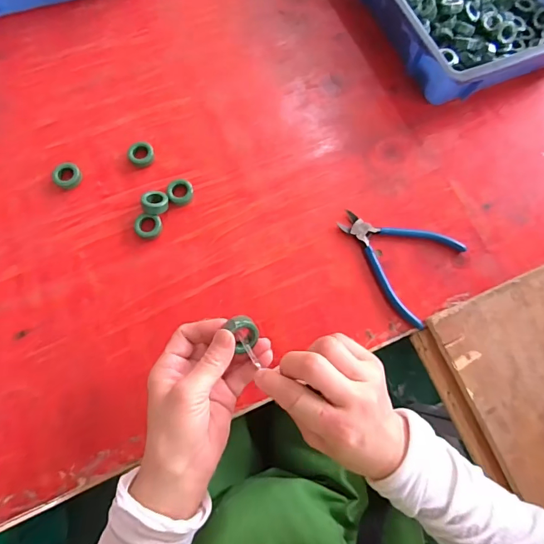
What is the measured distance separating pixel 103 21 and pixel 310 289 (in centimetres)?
48.2

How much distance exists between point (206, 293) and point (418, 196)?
0.289 meters

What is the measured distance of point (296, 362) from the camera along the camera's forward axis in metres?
0.309

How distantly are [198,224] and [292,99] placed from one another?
0.212 meters

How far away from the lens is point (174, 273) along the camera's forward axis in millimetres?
460

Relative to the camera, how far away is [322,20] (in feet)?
1.814

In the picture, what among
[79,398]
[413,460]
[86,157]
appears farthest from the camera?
[86,157]

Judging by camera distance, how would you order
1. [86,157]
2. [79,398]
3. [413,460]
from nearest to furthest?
[413,460] → [79,398] → [86,157]

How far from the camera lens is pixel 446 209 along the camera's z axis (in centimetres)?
49.8

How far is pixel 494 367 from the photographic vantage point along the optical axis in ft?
1.477

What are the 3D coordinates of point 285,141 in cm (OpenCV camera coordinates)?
(1.8, -17.3, 50.6)

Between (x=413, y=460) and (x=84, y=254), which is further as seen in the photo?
(x=84, y=254)

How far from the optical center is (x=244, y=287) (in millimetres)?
461

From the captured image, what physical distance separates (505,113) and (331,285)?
1.168 ft

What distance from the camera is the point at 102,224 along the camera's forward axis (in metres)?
0.468

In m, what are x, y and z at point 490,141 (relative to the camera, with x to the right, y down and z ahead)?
(0.295, -0.179, 0.525)

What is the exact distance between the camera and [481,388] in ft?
1.434

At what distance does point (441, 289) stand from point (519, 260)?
10.7 cm

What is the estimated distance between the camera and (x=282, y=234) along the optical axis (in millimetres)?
475

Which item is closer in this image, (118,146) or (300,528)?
(300,528)

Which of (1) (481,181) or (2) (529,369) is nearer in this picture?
(2) (529,369)

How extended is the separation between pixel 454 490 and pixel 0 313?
1.517ft

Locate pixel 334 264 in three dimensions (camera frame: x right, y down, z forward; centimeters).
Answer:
(7.2, -1.3, 47.0)
